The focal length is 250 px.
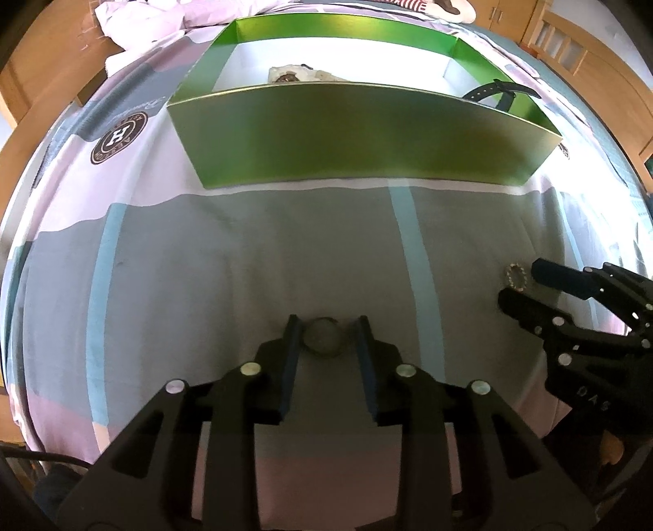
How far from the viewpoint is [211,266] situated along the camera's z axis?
0.132 metres

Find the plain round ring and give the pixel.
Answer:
(325, 338)

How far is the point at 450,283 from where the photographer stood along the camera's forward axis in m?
0.137

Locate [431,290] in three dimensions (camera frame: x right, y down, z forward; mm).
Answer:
(60, 17, 134)

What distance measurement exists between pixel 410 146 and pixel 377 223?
0.053 meters

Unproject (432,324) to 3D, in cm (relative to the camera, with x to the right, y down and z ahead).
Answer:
(5.8, 3.5, 12.6)

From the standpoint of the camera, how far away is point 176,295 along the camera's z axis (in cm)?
12.3

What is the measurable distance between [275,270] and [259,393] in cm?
7.6

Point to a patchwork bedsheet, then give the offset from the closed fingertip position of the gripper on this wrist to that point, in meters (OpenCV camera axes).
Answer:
[245, 253], offset (-0.045, -0.038, 0.006)

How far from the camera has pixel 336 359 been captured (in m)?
0.117

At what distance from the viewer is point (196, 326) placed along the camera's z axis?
118 mm

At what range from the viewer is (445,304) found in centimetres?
13.1

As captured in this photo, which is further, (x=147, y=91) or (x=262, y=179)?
(x=147, y=91)

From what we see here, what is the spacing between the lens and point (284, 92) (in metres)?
0.095

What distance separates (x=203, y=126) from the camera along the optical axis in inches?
4.10

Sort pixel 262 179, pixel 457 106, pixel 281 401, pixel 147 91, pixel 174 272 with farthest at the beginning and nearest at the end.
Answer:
pixel 147 91 → pixel 262 179 → pixel 174 272 → pixel 457 106 → pixel 281 401

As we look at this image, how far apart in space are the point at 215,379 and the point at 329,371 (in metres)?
0.058

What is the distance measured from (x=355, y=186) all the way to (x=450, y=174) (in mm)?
75

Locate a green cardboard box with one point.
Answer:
(367, 135)
